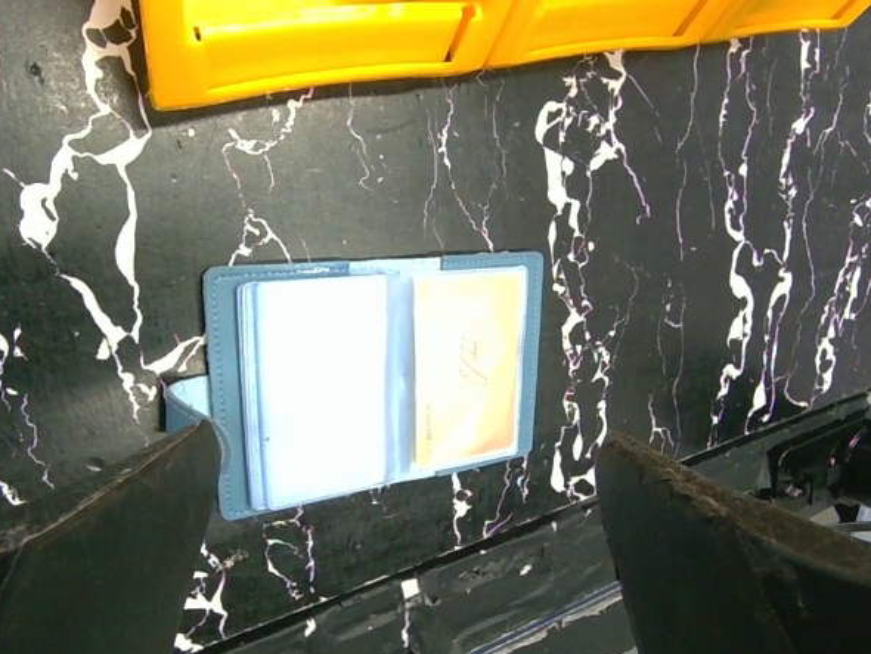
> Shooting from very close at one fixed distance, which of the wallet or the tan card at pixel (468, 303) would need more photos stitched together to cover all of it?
the wallet
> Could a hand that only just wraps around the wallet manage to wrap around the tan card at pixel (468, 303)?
yes
